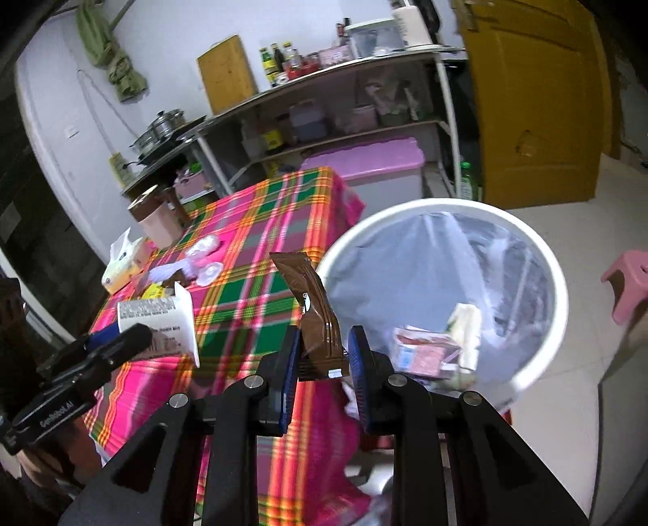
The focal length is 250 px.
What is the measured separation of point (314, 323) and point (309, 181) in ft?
1.254

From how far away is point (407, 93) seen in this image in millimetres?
842

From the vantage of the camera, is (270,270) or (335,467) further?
(270,270)

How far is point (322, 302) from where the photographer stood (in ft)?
0.418

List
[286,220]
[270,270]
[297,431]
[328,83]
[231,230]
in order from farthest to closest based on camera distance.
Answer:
[328,83]
[231,230]
[286,220]
[270,270]
[297,431]

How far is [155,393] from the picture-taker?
21.6 cm

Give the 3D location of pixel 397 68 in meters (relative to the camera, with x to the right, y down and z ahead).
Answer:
(0.357, -0.958, 0.842)

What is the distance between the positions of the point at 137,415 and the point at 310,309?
0.898ft

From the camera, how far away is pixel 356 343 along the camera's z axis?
104mm

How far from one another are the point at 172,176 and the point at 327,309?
1456mm

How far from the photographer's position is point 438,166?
47.40 inches

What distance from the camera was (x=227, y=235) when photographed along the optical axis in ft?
1.355

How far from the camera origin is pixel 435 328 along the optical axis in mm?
323

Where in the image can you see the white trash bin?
(538, 251)

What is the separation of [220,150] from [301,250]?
1043 mm

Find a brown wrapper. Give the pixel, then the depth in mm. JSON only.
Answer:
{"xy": [316, 319], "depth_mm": 121}

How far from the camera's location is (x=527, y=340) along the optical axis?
17.1cm

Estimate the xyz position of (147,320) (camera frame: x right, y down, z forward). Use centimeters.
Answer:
(-12.4, 3.5, 14.4)

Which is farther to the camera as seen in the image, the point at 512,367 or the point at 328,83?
the point at 328,83
